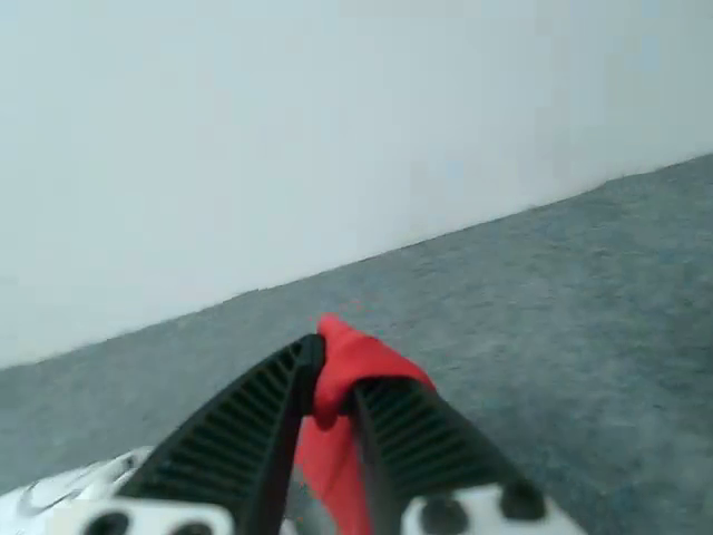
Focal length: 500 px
1. In terms of distance from the camera, by what margin does the spot at x=220, y=297 exceed the spot at x=211, y=395? (Unit: millimeters) Just the number.
90
2. Range to the spot at x=423, y=17? (Unit: millimeters) Just the number.
422
3. Say which is nearer to the lens: the spot at x=56, y=426 or the spot at x=526, y=401.
spot at x=526, y=401
4. Can you tell how far the spot at x=636, y=52 is from the camera? (Unit: millimeters) Just the number.
476
5. How far back from the lens is the spot at x=406, y=68? (Unit: millimeters) Just the number.
443
